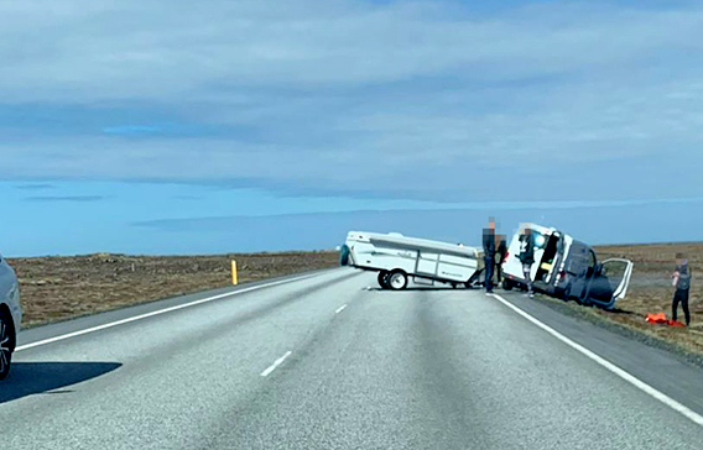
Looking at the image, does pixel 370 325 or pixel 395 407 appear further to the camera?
pixel 370 325

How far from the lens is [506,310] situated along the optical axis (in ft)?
85.3

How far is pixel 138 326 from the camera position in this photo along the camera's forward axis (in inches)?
811

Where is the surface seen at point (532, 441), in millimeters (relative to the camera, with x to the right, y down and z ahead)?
(1433, 1717, 8868)

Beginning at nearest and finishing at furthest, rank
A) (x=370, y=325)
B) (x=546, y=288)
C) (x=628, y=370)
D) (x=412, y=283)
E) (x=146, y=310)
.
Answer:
(x=628, y=370)
(x=370, y=325)
(x=146, y=310)
(x=546, y=288)
(x=412, y=283)

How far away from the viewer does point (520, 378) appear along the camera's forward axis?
12987 mm

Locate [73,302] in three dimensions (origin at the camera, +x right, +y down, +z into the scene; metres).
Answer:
(-8.43, 2.35, 33.86)

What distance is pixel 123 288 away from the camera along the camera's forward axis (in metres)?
44.4

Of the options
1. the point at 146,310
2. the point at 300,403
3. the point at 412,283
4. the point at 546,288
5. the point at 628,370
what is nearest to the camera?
the point at 300,403

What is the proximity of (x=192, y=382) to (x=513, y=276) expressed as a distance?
23.2m

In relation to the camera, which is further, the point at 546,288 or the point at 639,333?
the point at 546,288

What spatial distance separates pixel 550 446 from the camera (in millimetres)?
8651

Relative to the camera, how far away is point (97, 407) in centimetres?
1056

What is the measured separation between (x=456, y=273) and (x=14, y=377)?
86.6 ft

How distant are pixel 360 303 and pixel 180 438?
19792 millimetres

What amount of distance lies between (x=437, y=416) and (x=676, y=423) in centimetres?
209

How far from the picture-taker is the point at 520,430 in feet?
30.8

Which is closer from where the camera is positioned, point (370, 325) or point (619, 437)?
point (619, 437)

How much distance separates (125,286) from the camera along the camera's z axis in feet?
154

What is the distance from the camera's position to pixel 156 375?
43.1 feet

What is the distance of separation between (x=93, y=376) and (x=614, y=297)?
22.3 m

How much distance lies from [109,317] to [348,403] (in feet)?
44.5

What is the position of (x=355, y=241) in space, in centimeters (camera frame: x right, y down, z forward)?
(14, 56, 3729)
